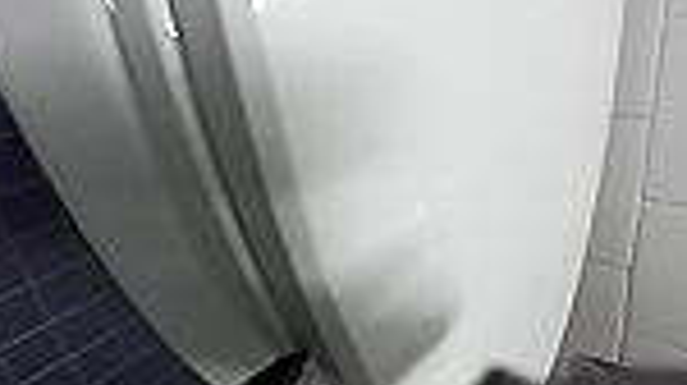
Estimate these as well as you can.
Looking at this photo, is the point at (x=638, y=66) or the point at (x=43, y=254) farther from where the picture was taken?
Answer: The point at (x=43, y=254) is deeper.
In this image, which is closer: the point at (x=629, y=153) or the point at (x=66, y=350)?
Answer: It's the point at (x=629, y=153).
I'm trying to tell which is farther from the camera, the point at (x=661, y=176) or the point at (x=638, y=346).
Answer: Farther: the point at (x=638, y=346)
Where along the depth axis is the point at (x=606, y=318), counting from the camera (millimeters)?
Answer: 449 mm, roughly.
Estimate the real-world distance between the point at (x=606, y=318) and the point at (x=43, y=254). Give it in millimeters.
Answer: 635 mm or so.
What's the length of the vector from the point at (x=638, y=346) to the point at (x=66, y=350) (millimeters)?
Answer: Around 651 mm, point to point.
